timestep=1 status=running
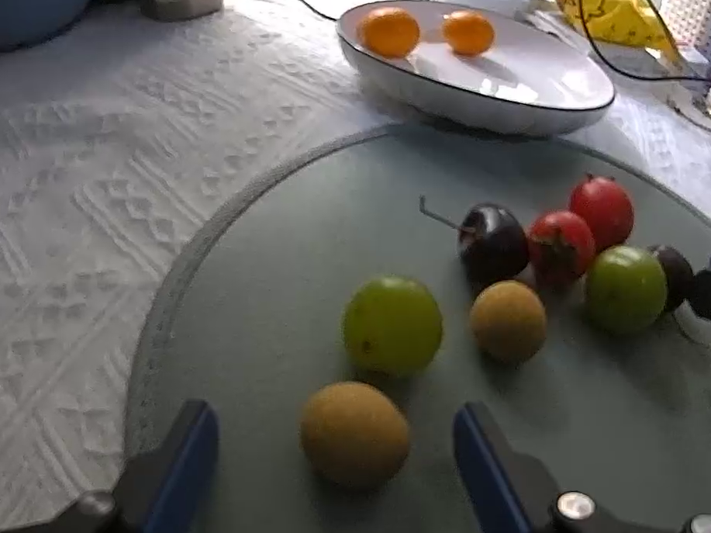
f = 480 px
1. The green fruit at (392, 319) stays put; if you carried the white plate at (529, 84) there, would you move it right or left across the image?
Left
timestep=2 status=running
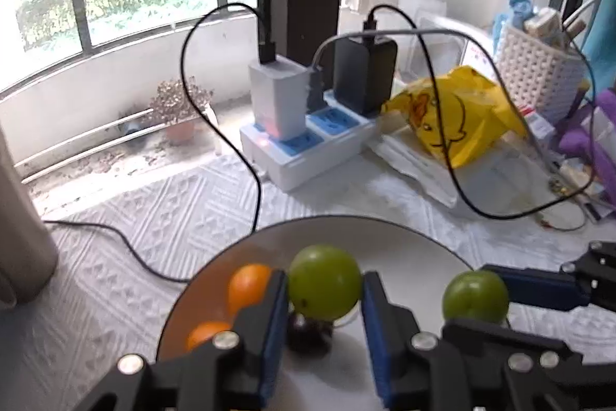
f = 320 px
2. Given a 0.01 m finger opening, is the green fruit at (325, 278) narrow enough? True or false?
False
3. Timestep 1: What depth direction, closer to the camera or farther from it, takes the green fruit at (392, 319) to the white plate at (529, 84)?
Farther
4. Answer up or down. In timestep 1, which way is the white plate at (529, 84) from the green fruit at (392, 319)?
Up
